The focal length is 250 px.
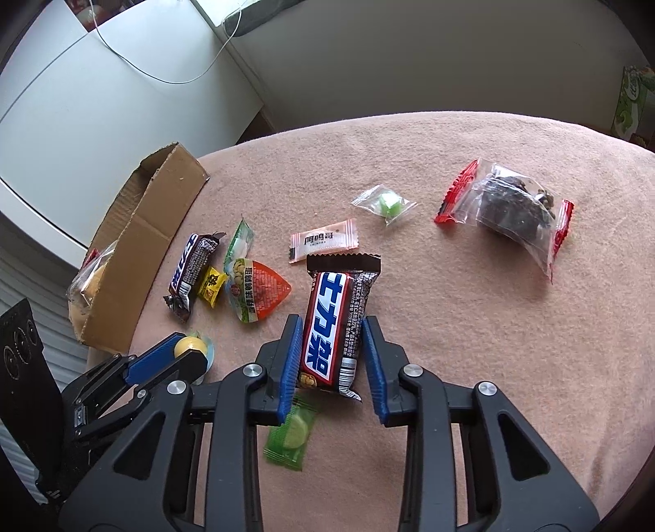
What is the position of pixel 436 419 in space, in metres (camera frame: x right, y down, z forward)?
(0.030, 0.045, 0.055)

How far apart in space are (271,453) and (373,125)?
264 millimetres

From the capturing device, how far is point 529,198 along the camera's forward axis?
0.097m

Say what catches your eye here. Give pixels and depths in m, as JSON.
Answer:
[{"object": "green lime candy", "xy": [288, 433], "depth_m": 0.111}, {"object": "white candy", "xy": [323, 241], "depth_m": 0.162}, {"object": "brown chocolate bar", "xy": [333, 323], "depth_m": 0.115}, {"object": "green sweet", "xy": [386, 204], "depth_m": 0.148}]

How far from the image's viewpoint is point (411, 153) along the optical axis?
0.573 feet

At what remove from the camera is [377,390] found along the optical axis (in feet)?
0.251

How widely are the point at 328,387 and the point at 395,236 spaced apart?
9.4 cm

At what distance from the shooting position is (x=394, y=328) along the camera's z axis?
0.126 metres

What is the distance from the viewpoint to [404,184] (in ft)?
0.539

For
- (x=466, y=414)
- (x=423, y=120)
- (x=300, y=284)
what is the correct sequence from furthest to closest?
(x=423, y=120) → (x=300, y=284) → (x=466, y=414)

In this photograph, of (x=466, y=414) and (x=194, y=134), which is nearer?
(x=466, y=414)

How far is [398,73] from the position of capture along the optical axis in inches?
18.92

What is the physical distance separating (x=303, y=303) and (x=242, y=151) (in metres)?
0.220

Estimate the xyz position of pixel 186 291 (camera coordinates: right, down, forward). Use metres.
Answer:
(-0.116, 0.027, 0.181)

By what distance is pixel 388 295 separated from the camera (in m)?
0.135

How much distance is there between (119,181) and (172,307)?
35.5 cm

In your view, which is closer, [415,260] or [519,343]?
[519,343]

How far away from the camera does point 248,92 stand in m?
0.604
